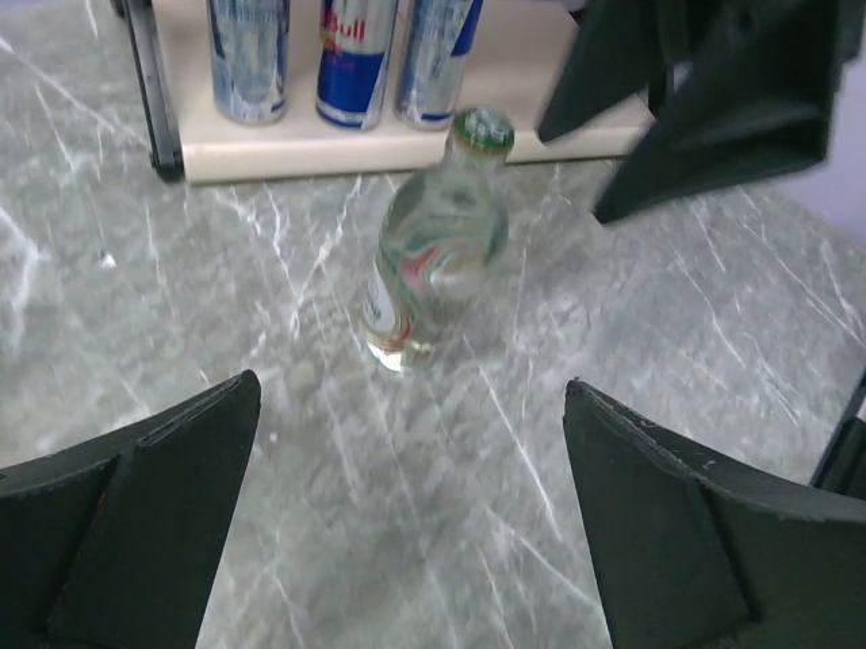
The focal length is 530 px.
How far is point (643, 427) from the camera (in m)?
0.107
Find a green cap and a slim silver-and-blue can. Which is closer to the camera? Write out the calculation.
Green cap: at (482, 129), depth ≈ 21.7 cm
Slim silver-and-blue can: at (440, 34), depth ≈ 37.8 cm
Depths: 21.7 < 37.8
Closer: green cap
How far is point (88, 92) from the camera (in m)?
0.409
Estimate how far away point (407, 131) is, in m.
0.436
